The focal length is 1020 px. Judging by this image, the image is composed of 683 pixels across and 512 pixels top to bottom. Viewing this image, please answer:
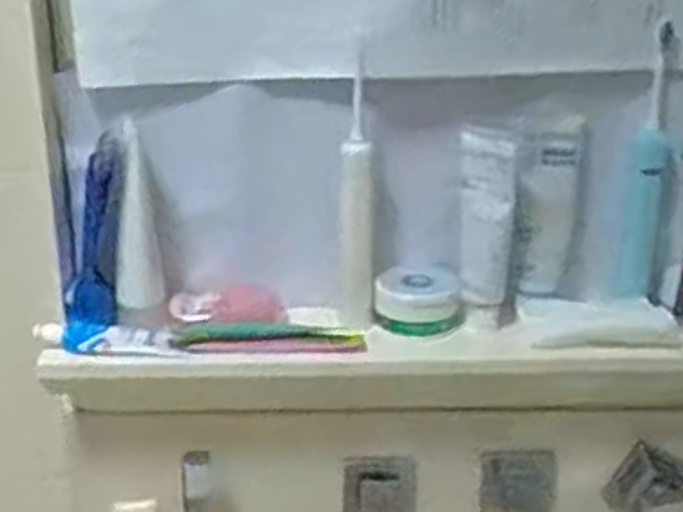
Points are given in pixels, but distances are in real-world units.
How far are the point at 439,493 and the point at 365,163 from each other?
1.023 feet

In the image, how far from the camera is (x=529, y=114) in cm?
78.4

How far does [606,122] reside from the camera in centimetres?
79.6

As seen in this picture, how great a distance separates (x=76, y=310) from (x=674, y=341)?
466 millimetres

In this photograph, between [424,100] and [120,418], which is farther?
[120,418]

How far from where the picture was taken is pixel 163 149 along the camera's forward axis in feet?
2.654

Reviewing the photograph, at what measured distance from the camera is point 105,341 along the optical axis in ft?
2.563

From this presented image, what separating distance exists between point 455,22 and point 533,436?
0.361 meters

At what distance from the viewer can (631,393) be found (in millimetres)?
841

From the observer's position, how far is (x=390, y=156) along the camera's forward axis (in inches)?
31.31

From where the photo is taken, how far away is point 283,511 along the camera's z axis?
88.7 cm

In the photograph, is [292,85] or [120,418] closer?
[292,85]

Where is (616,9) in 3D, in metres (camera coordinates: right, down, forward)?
(0.203, -0.181, 0.774)

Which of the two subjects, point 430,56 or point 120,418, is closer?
point 430,56

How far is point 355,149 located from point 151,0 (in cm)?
18.7

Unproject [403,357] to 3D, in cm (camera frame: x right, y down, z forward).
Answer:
(4.7, 7.9, 79.2)

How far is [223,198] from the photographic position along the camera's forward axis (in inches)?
32.55

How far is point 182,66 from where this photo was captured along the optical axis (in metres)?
0.781

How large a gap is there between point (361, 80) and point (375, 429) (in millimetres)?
302

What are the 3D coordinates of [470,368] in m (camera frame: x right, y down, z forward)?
(0.101, 0.089, 0.809)

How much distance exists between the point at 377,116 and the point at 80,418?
0.358 m
